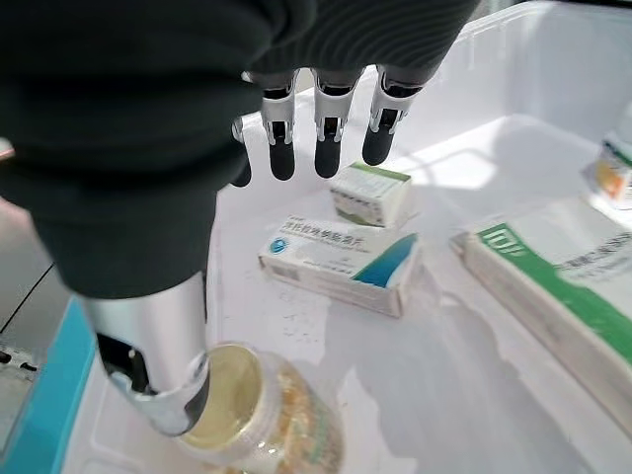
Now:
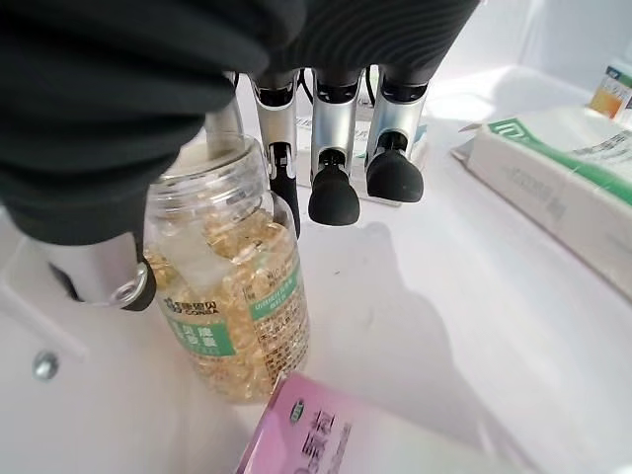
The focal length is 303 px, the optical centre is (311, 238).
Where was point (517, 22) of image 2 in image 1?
[508, 87]
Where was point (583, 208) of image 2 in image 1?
[578, 342]
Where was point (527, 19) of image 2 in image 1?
[518, 82]
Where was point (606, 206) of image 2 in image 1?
[600, 345]
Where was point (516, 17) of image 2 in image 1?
[506, 83]
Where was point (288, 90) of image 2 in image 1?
on the gripper
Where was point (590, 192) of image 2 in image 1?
[582, 327]
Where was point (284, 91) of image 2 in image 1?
on the gripper
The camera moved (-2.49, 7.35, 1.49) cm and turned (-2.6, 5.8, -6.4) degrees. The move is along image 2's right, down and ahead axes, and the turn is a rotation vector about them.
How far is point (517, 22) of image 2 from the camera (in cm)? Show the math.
In image 1: (508, 87)
Lens distortion: small
With the camera's turn undone = (508, 87) rotated by (2.6, -5.8, 6.4) degrees = (486, 100)
Shift in y = 100 - 22 = 78 px
Pixels from centre = 100 - 238 = -138 px
Depth = (focal length × move down - pixels from centre × move ahead) / shift = (303 × 7.35 - (-138) × 1.49) / 78 = (2227.05 - (-205.62)) / 78 = 2432.67 / 78 = 31.2 cm
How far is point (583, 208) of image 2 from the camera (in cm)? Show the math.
In image 1: (578, 342)
Lens distortion: small
With the camera's turn undone = (578, 342) rotated by (2.6, -5.8, 6.4) degrees = (513, 344)
Shift in y = 344 - 208 = 136 px
Pixels from centre = 344 - 238 = 106 px
Depth = (focal length × move down - pixels from centre × move ahead) / shift = (303 × 7.35 - 106 × 1.49) / 136 = (2227.05 - 157.94) / 136 = 2069.11 / 136 = 15.2 cm
